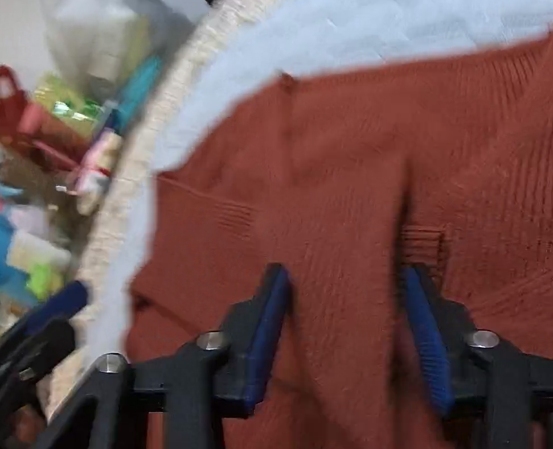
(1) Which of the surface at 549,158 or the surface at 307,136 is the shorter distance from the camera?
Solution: Going with the surface at 549,158.
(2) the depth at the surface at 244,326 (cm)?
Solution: 9.6 cm or so.
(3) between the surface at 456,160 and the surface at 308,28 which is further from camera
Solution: Farther: the surface at 308,28
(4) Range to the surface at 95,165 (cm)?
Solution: Approximately 53.4 cm.
